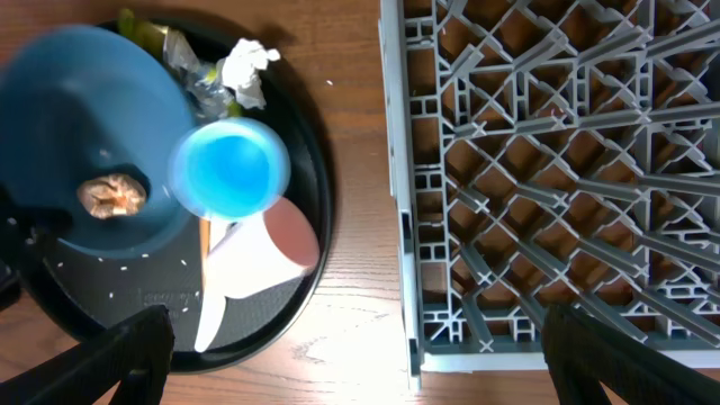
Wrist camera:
The forward distance from the fingertips along the gripper's pointing direction to the dark blue bowl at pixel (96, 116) is 30.1 cm.
